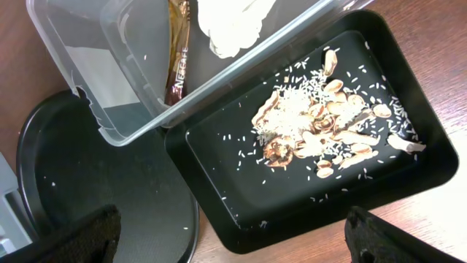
Q1. how far forward must the claw go to be level with the black rectangular tray at pixel (218, 146)
[cm]
A1. 21.7

Q2. Which way is the black rectangular tray at pixel (218, 146) from the fingertips, left or right, and how far (cm)? Use signs: + is right.
A2. -1.9

